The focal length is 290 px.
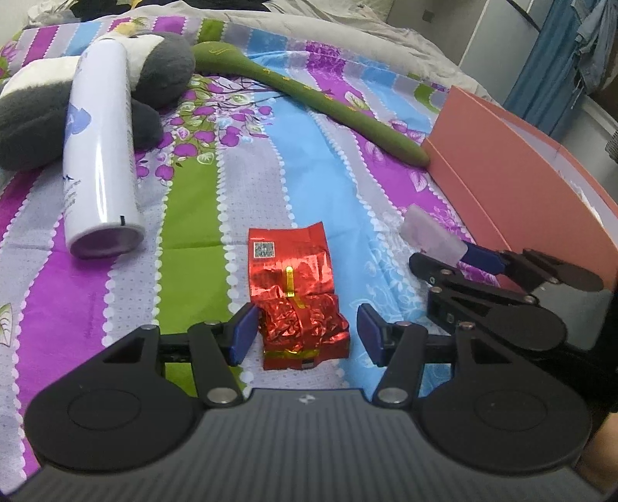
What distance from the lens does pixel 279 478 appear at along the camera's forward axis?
0.037 m

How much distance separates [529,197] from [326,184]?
19.5cm

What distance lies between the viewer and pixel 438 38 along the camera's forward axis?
1.585 m

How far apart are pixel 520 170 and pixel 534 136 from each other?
0.889ft

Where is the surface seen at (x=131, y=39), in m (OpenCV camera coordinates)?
(-0.202, -0.233, 0.219)

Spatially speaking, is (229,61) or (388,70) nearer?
(229,61)

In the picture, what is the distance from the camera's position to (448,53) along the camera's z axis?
155.4cm

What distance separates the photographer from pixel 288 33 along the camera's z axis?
48.0 cm

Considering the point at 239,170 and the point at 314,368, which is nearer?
the point at 314,368

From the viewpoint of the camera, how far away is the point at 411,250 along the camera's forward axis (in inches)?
9.34

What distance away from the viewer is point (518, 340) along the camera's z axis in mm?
101

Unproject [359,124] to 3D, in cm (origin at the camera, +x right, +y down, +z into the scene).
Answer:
(6.7, -15.7, 35.5)

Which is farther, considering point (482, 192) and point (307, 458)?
point (482, 192)

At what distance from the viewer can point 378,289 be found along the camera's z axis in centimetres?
20.6

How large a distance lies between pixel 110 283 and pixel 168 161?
14.1 cm

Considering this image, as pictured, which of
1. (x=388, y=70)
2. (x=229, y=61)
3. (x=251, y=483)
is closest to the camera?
(x=251, y=483)

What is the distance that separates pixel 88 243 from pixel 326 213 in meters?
0.184

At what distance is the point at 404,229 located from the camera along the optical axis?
9.48 inches

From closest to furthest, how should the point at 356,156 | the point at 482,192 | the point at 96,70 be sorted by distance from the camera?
the point at 96,70 → the point at 482,192 → the point at 356,156

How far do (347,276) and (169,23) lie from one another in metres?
0.571

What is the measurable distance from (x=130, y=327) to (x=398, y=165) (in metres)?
0.336

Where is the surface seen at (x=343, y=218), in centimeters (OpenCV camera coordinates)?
(3.0, -2.1, 24.3)

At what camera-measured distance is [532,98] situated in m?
1.611
